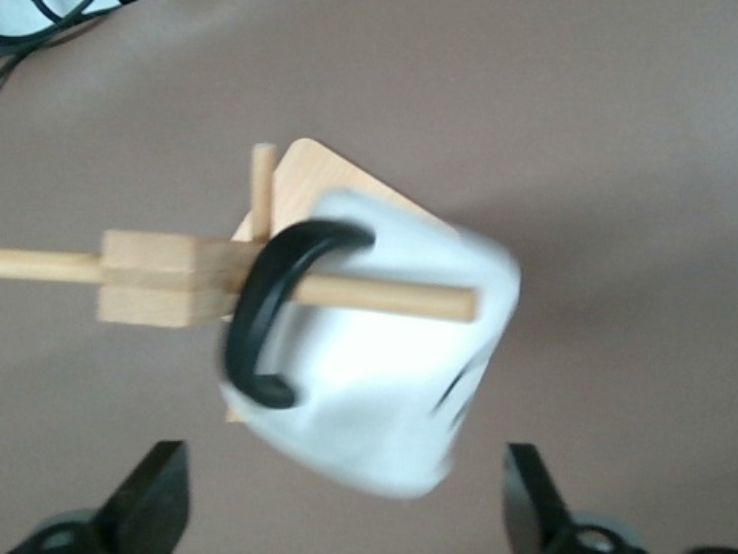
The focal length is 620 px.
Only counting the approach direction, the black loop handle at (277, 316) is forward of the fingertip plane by 2.4 centimeters.
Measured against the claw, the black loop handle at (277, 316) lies left.
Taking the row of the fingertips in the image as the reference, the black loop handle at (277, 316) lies above it.
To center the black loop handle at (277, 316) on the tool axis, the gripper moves 2.2 centimeters left and 4.1 centimeters up.
